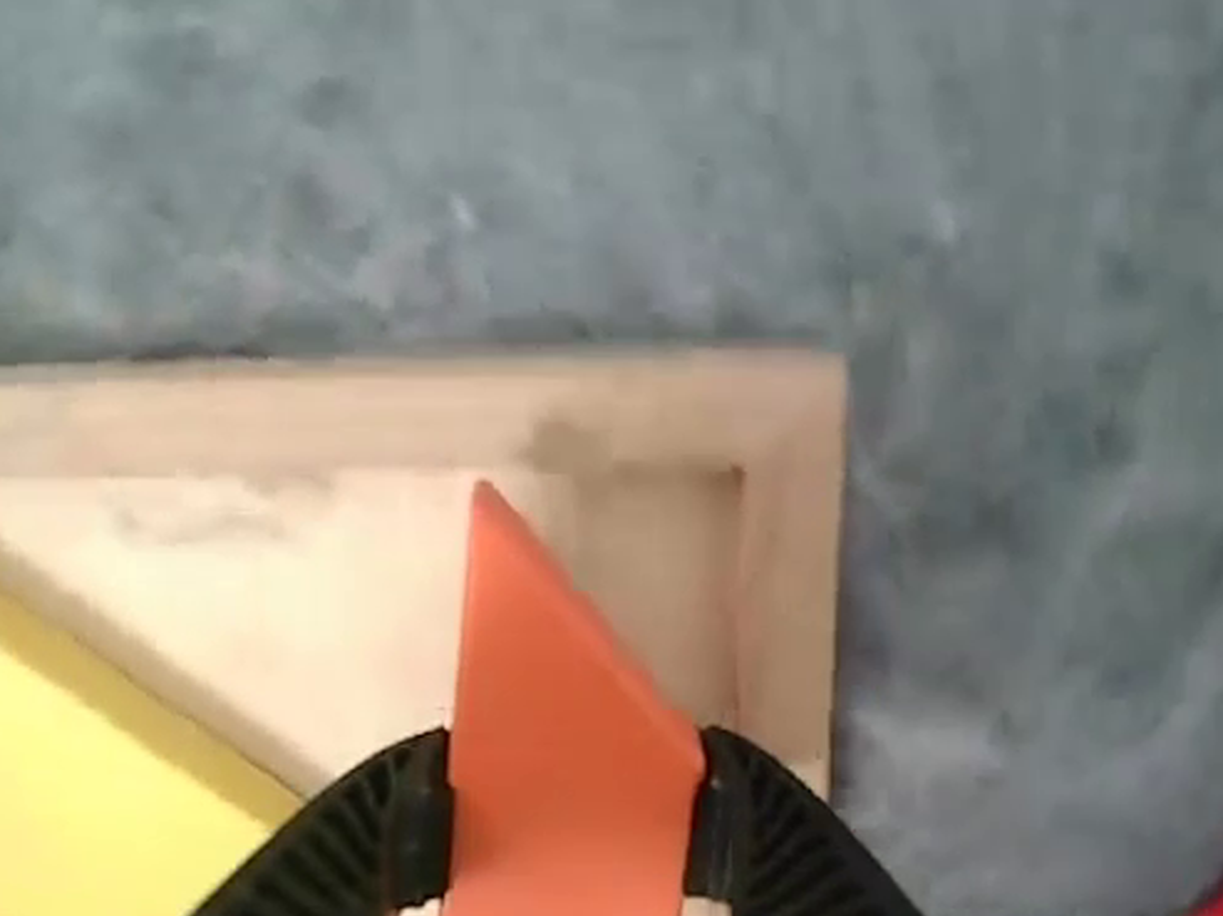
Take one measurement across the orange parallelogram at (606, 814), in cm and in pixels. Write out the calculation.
Actual size ≈ 2.5 cm
Opposite edges: (456, 801), (691, 822)
Apparent size = sqrt((691 - 456)^2 + (822 - 801)^2) = 236 px
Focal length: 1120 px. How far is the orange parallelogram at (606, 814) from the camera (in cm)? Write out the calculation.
Depth = focal length * actual size / apparent size = 1120 * 2.5 / 236 = 11.9 cm
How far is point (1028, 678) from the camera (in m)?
0.134
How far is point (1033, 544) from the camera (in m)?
0.127
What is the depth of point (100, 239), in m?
0.115
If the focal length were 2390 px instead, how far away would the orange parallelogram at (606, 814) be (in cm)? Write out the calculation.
Depth = focal length * actual size / apparent size = 2390 * 2.5 / 236 = 25.3 cm
